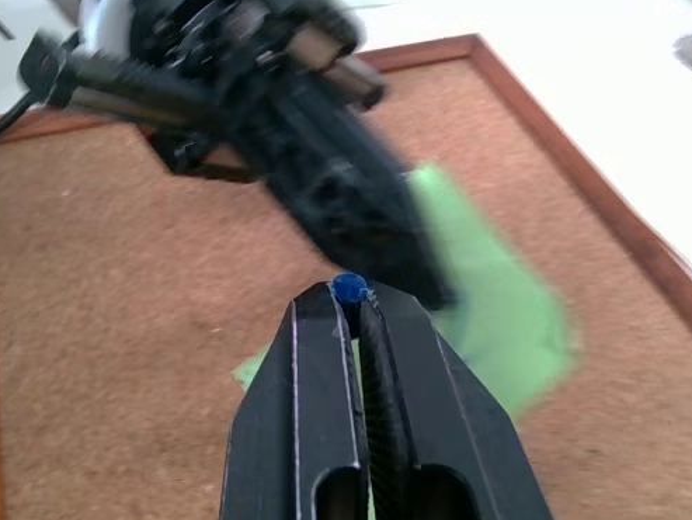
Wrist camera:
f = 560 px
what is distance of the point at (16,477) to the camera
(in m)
0.163 m
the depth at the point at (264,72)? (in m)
0.138 m
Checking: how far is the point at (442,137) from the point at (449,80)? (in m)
0.048 m
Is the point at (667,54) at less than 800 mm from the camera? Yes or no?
yes
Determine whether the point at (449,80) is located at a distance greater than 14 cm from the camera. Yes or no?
yes
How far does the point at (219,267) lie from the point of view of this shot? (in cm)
21.8 cm
